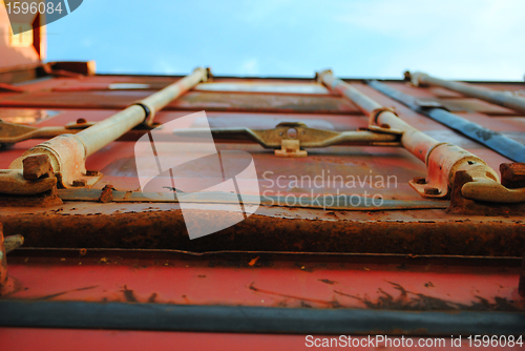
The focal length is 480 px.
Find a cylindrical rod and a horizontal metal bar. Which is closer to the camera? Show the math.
Cylindrical rod: at (135, 114), depth ~ 99.9 cm
Horizontal metal bar: at (266, 201), depth ~ 63.0 cm
Comparison: 63.0 < 99.9
Closer: horizontal metal bar
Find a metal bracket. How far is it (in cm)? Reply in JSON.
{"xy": [299, 137], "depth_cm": 91.9}
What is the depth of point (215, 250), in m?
0.580
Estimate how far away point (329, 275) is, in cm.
56.1
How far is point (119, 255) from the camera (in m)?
0.578
